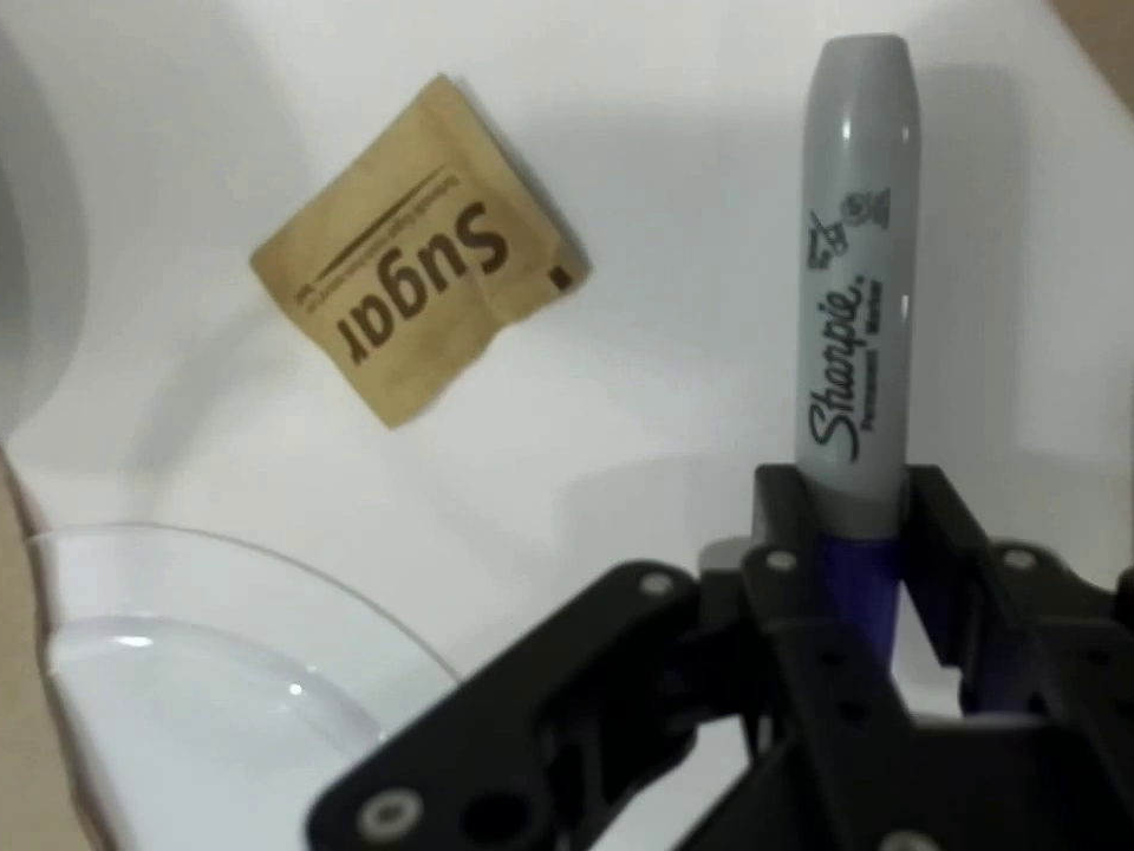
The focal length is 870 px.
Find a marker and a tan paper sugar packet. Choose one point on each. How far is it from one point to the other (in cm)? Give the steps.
Marker: pixel (864, 96), depth: about 14.5 cm
Tan paper sugar packet: pixel (423, 255), depth: about 18.2 cm
Gap in the image plane: about 8.7 cm
Depth gap = 18.2 - 14.5 = 3.7 cm
Total distance = sqrt(gap in the image plane^2 + depth gap^2) = sqrt(8.7^2 + 3.7^2) = 9.5 cm
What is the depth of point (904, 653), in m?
0.214
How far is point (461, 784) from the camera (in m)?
0.085
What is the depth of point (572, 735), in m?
0.097
